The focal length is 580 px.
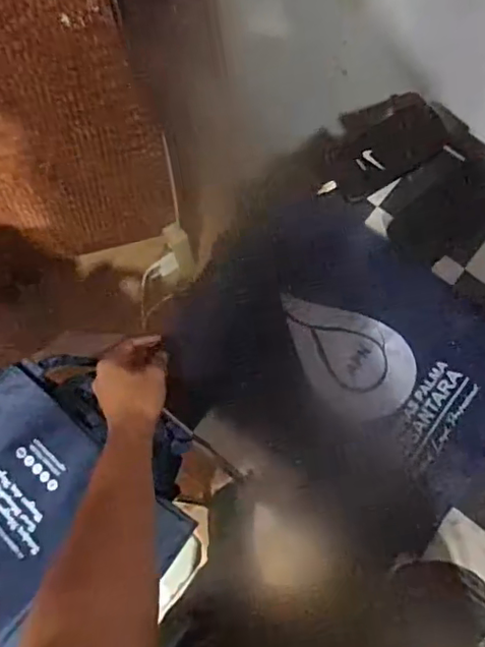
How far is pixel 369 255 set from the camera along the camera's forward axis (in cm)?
75.1

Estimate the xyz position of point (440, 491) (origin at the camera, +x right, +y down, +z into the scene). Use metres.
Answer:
(0.232, 0.197, 0.657)

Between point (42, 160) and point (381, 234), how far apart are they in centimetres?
71.1

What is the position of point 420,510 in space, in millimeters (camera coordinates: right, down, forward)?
(206, 216, 652)

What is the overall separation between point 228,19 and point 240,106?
0.541ft

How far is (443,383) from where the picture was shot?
69.4cm

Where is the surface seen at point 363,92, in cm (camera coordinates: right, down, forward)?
(20.2, -38.4, 96.4)

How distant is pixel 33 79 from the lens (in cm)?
96.4

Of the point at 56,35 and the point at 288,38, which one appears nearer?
the point at 56,35

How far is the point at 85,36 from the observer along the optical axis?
2.957ft

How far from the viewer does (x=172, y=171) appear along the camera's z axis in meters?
1.345

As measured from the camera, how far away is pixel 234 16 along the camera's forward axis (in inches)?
40.99

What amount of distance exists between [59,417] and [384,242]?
61.2 centimetres

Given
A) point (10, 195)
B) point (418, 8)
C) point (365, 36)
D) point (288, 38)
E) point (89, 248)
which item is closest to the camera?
point (418, 8)

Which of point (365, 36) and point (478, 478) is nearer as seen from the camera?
point (478, 478)

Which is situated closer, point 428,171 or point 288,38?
point 428,171

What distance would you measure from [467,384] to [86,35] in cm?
75.1

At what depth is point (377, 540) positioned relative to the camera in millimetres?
646

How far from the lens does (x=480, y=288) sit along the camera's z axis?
0.726 metres

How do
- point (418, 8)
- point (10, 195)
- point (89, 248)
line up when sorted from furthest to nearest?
point (89, 248), point (10, 195), point (418, 8)

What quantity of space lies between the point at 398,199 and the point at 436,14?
0.243m

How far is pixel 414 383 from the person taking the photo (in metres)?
0.694

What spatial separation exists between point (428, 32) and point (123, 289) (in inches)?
39.99
